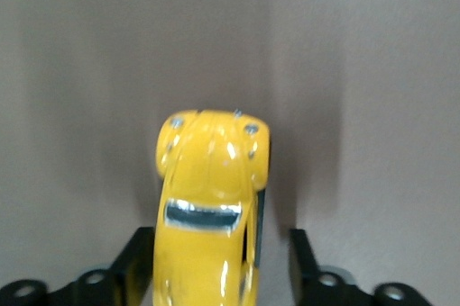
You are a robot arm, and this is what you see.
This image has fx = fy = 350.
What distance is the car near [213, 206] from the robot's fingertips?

46mm

